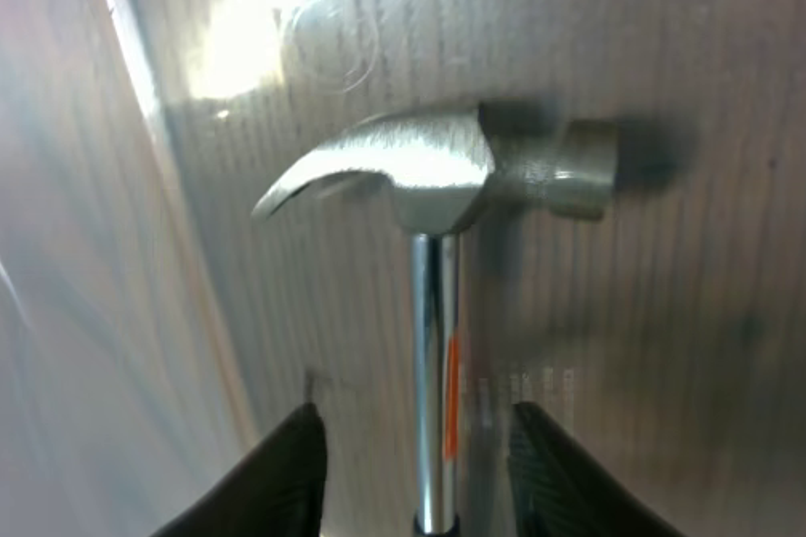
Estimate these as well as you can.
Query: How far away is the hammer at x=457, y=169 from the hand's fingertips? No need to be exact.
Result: 2 in
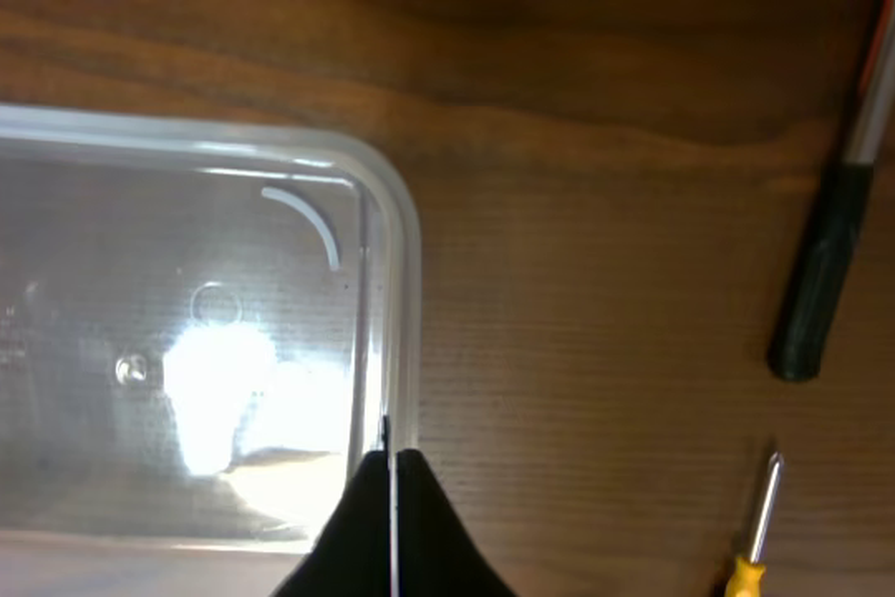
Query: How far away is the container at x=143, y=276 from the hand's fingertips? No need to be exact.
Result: 6 in
